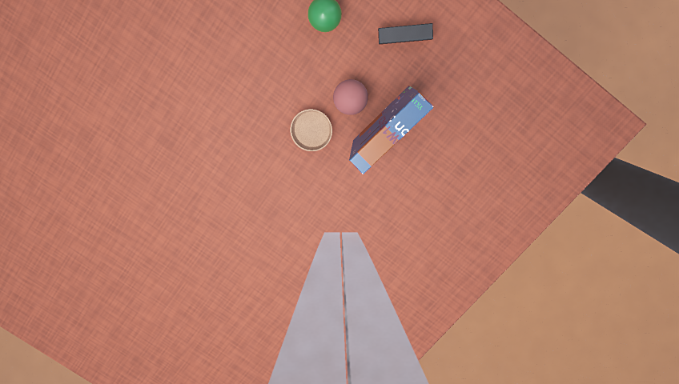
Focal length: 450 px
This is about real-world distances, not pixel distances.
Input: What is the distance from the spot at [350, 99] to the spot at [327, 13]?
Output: 9.9 cm
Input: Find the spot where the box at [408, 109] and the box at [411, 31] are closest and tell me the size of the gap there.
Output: 5.2 cm
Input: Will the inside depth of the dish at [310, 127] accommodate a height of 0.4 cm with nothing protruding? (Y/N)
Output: Y
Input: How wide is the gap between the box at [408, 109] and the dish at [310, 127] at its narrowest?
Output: 2.8 cm
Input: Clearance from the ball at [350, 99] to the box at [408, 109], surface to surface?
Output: 2.0 cm
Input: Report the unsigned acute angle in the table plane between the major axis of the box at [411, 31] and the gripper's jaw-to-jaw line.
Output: 5 degrees
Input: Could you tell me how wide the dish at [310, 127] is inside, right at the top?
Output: 5.1 cm
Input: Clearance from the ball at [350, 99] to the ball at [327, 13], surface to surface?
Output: 5.9 cm
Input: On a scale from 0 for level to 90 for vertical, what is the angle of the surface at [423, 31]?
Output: 0 degrees
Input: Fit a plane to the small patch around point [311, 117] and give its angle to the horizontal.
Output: 0 degrees
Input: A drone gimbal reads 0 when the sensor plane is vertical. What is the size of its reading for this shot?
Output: 74 degrees
